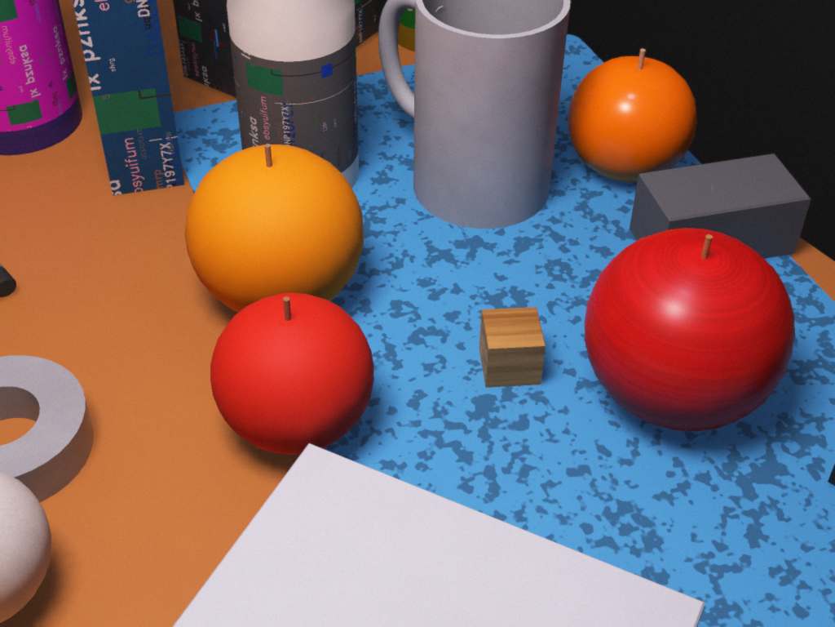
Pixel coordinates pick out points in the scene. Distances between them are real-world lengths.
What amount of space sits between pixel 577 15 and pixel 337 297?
2.419 ft

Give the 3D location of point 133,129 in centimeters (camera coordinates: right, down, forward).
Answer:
(-13.9, -9.0, 57.8)

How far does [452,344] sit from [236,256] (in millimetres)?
104

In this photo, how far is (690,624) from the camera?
1.288ft

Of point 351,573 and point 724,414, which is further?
point 724,414

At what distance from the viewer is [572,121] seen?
59.5 centimetres

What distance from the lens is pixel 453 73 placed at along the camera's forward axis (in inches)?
20.81

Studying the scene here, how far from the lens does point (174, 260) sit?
22.26 inches

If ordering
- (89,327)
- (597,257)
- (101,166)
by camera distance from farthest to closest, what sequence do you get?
(101,166) > (597,257) > (89,327)

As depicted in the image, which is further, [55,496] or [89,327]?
[89,327]

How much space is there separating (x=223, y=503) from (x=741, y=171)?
0.288m

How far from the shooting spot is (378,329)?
53.1 cm

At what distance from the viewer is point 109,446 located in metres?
0.481

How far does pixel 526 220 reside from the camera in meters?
0.589

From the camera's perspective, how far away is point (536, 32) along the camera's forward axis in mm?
515

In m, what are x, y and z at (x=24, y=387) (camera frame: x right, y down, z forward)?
(-0.159, 0.030, 0.478)

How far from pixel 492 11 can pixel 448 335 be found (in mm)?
165

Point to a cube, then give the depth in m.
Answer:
(511, 347), 0.490 m
